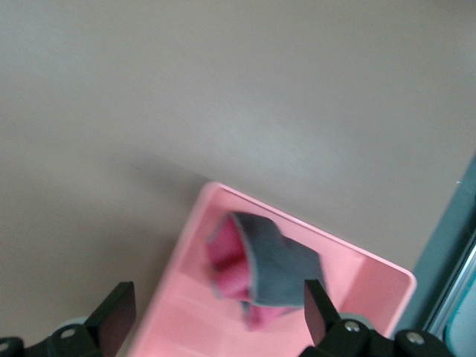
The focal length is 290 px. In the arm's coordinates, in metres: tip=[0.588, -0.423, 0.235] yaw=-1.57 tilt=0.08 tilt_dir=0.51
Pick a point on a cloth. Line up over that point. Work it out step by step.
Cloth: at (271, 265)
Going straight down, the gripper lands at: (236, 217)
Error right in the image ≈ 0.042 m
Error up in the image ≈ -0.052 m
Image right, in the arm's axes = (cos(yaw), sin(yaw)) = (cos(-1.57), sin(-1.57)) = (0.001, -1.000)
Image up, in the arm's axes = (-sin(yaw), cos(yaw)) = (1.000, 0.001)
Move = error right * image right + error up * image up = 0.042 * (0.001, -1.000) + (-0.052) * (1.000, 0.001) = (-0.052, -0.042) m
Goal = tip + move = (0.588, -0.423) + (-0.052, -0.042) = (0.536, -0.465) m
Distance to move = sqrt((-0.052)^2 + (-0.042)^2) = 0.067 m
Lined up before the move (within 0.02 m)? 0.067 >= 0.02, so no
